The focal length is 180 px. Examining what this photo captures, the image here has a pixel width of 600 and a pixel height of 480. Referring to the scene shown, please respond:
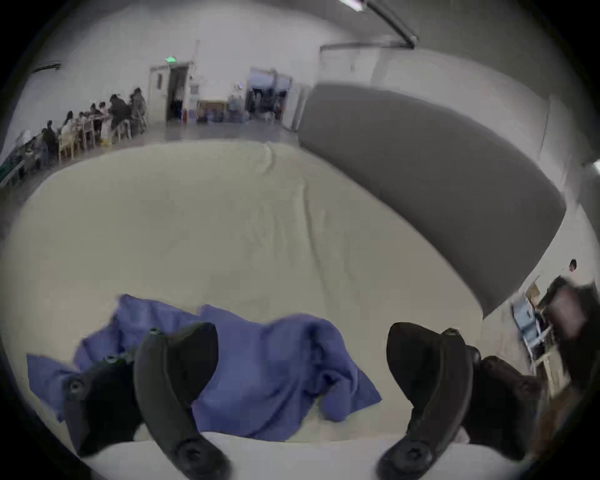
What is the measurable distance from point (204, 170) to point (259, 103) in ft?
22.78

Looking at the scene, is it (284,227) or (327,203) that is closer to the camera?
(284,227)

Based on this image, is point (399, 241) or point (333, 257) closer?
point (333, 257)

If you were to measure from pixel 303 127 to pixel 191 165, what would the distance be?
0.84 meters

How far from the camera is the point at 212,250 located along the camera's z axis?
0.32 m

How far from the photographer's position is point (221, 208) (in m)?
0.42

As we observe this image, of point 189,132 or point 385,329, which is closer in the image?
point 385,329

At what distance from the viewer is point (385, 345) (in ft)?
0.84

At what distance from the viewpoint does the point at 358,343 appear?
0.25 m

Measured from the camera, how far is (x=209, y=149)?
2.528 feet

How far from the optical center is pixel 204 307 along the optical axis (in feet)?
0.75

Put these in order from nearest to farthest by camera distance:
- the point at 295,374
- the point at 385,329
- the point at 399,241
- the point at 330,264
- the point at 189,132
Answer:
the point at 295,374 → the point at 385,329 → the point at 330,264 → the point at 399,241 → the point at 189,132

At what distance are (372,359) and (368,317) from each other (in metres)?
0.08

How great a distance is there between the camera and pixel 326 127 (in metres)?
0.92

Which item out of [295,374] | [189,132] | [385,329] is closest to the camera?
[295,374]

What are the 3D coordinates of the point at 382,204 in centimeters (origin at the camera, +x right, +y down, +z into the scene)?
(36.2, -15.8, 71.8)

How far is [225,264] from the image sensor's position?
0.31 meters

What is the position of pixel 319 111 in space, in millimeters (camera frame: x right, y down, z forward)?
(119, -813, 926)

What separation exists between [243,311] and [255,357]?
3.01 inches

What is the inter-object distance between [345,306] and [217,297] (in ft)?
0.72

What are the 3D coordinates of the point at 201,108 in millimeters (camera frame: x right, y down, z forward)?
(-3109, -4177, 4021)

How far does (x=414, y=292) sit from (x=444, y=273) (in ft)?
0.72

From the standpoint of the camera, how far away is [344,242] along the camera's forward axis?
444mm
